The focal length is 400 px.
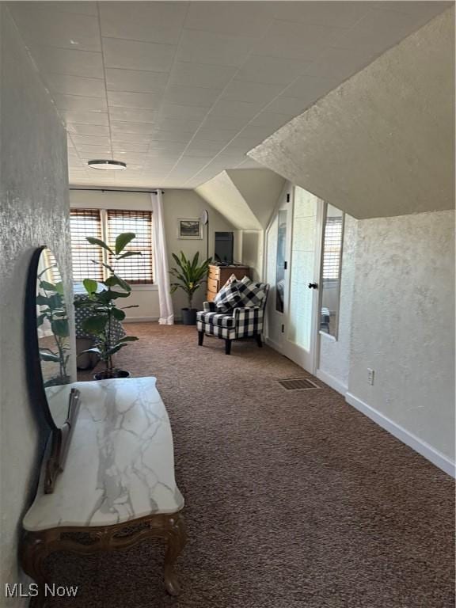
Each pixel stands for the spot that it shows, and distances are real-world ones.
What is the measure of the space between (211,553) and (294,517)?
483 millimetres

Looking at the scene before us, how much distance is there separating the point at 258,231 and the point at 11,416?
15.7 feet

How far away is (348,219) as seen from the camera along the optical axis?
138 inches

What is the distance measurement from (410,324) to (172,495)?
78.2 inches

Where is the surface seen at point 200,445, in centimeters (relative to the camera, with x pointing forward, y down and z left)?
(272, 96, 19)

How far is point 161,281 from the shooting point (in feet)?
21.3

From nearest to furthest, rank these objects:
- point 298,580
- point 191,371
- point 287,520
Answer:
point 298,580, point 287,520, point 191,371

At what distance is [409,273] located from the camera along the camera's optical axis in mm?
2725

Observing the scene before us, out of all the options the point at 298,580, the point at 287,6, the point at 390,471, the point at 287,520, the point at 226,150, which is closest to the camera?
the point at 287,6

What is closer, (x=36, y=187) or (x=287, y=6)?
(x=287, y=6)

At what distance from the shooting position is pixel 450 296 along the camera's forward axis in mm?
2395

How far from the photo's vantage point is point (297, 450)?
269cm

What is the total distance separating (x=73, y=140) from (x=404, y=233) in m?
2.63

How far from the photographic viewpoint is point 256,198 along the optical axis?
193 inches

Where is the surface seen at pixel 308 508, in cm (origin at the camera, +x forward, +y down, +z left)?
(212, 108, -42)

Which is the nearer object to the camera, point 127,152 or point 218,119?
point 218,119

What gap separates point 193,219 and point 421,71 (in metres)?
5.16

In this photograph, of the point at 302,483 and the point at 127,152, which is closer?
the point at 302,483

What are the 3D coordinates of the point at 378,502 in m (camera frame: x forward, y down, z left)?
(2.18, 1.08, -0.82)

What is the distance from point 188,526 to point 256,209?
391cm

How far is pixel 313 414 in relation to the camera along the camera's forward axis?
324 cm

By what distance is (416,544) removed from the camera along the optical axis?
74.1 inches

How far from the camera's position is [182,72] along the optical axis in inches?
74.4
